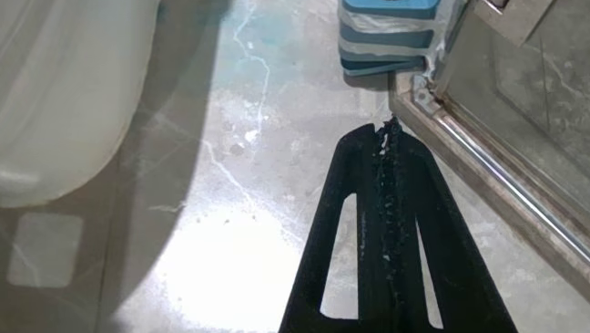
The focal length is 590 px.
Which is further off, the spot at <262, 192> or the holder seen at <386, 8>? Answer: the spot at <262, 192>
In three-dimensional space, how far apart are the holder seen at <386, 8> and the spot at <262, 192>, in centimeters? Answer: 25.6 centimetres
Could you estimate how far the spot at <509, 5> is from the camera, in centimeters? Answer: 45.1 centimetres
Which is farther from the spot the photo was taken from, the spot at <28, 286> or the spot at <2, 13>? Answer: the spot at <28, 286>
Is distance camera to the spot at <166, 179> smaller than 50 centimetres? Reply YES or NO. Answer: NO
Kindly provide the distance between the spot at <509, 3> and the spot at <2, 13>. Report lengths in centimeters. Answer: 35.0 centimetres
distance from camera to the spot at <509, 3>, in centimeters? Answer: 45.0 centimetres
43 centimetres — is the spot at <168, 310> closer than that to the camera? Reply YES or NO. Answer: NO
